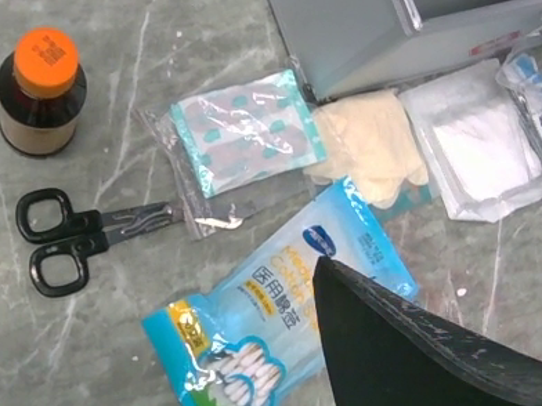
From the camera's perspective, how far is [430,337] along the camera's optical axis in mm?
98

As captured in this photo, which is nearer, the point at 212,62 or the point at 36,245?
the point at 36,245

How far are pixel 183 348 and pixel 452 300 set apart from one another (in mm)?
200

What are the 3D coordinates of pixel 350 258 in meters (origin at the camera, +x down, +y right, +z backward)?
(0.036, 0.049, -0.400)

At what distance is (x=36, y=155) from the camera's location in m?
0.33

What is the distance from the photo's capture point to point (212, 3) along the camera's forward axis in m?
0.41

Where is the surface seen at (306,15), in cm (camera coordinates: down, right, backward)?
(-12.0, 2.1, -39.0)

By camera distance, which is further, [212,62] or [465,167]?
[465,167]

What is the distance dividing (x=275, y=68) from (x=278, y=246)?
0.12m

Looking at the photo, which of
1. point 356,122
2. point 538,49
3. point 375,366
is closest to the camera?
point 375,366

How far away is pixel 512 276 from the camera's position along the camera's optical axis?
1.521 feet

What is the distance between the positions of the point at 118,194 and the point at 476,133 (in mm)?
260

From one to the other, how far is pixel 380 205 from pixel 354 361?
0.30m

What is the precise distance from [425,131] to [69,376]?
297mm

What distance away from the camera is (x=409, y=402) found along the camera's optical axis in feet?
0.32

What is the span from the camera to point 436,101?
460 mm

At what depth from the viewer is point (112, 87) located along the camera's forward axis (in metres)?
0.36

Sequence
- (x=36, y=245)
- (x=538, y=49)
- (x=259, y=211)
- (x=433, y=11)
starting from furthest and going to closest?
(x=538, y=49) → (x=433, y=11) → (x=259, y=211) → (x=36, y=245)

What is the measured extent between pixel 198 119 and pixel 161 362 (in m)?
0.15

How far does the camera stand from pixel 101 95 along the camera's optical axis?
36.1 centimetres

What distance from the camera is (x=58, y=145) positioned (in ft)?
1.08

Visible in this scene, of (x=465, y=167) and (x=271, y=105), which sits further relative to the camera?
(x=465, y=167)

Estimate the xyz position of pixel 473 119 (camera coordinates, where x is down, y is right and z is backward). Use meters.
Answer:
(-0.060, 0.142, -0.458)
